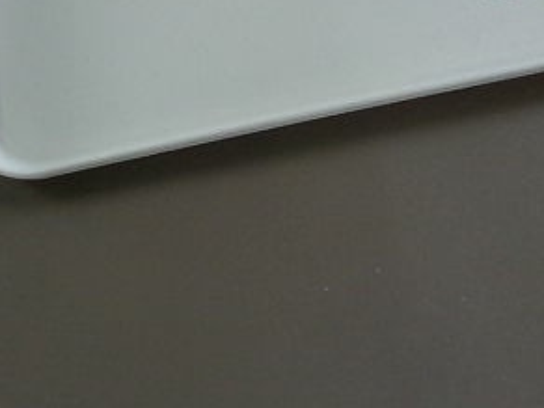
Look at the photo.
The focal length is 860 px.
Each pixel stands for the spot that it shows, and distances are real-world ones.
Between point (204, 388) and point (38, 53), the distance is 15.6 centimetres.
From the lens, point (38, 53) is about 35.8 centimetres away.
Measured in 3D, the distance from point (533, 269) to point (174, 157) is 13.5 centimetres.
